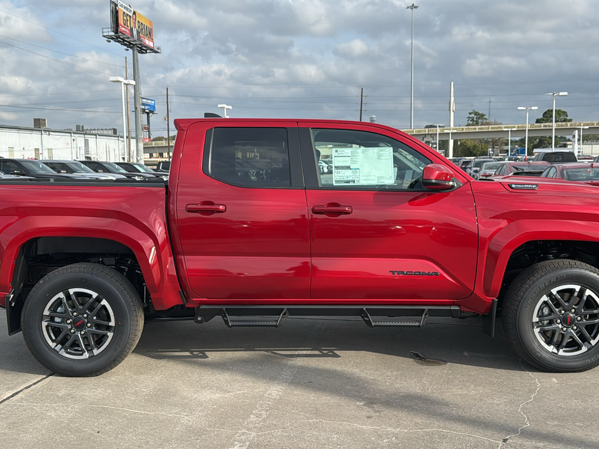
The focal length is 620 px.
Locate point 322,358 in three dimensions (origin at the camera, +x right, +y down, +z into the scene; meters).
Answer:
(0.19, 1.10, 5.07)

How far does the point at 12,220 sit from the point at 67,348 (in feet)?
3.39

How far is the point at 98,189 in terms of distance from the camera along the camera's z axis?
4.54m

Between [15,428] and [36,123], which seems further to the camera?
[36,123]

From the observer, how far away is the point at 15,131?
62.0m

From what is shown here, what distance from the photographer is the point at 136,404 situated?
4100 millimetres

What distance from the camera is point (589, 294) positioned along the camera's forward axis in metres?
4.57

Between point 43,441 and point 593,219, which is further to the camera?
point 593,219

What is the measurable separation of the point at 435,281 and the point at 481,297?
394mm

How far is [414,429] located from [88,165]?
28.1 m

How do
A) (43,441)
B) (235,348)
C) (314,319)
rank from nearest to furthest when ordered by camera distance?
(43,441) < (235,348) < (314,319)

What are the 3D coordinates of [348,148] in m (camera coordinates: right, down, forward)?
(0.37, -0.58, 4.70)

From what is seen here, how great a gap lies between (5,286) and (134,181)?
125cm

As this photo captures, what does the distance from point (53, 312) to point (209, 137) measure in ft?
5.73

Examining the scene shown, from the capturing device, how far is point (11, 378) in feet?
15.0

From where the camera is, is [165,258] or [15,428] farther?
[165,258]

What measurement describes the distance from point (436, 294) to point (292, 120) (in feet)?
5.60

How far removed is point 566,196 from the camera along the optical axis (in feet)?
15.0

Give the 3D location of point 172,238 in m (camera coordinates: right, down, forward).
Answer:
(-0.93, 0.10, 4.52)

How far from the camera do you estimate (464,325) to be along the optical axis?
20.1ft

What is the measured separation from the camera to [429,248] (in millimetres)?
4481

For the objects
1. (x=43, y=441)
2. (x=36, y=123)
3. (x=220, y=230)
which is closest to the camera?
(x=43, y=441)

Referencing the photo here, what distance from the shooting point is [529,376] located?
4626 millimetres
